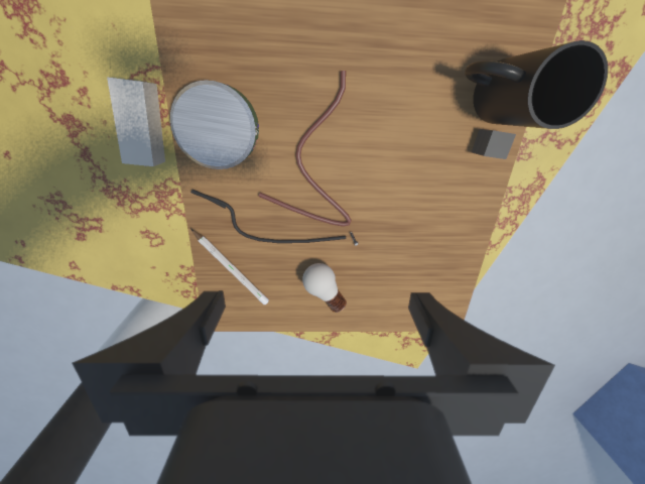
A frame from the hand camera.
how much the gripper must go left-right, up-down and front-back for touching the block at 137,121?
Left 7.2 inches, up 2.2 inches, forward 8.7 inches.
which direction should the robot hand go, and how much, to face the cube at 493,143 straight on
Right 7.7 inches, up 1.3 inches.
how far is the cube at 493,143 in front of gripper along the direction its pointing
9.3 inches.
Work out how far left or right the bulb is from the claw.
Right 0.2 inches.
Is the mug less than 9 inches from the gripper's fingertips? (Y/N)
N.
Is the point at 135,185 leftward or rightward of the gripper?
Left.
